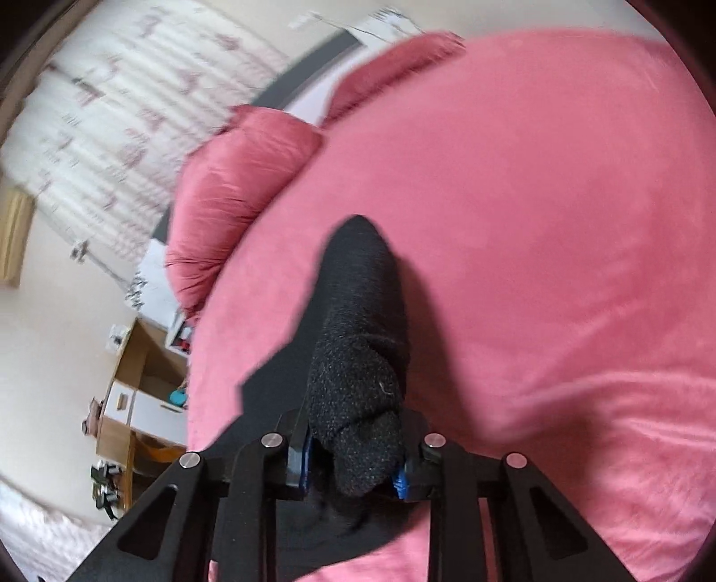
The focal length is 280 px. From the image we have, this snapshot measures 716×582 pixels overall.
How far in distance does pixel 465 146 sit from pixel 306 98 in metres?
1.55

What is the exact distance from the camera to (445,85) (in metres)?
0.54

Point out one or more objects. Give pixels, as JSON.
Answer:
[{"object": "black fabric", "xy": [358, 381]}]

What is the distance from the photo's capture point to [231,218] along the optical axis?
0.91m

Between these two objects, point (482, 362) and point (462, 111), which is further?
point (462, 111)

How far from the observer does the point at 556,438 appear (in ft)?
0.42

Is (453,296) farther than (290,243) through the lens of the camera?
No

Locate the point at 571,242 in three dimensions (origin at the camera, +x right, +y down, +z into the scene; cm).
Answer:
(19.8, -5.8, 18.2)

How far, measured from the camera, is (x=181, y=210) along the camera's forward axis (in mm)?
892

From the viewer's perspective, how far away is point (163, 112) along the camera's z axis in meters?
1.06

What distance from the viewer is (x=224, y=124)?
123.2cm

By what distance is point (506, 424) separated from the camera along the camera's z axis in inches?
6.14

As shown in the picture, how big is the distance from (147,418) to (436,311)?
1669mm

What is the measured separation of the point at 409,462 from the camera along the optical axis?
7.3cm

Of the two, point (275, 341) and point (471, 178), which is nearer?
point (471, 178)

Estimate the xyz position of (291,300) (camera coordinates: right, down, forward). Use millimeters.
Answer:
(-110, -12, 481)

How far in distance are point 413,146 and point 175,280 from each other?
953mm

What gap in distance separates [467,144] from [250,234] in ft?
2.64
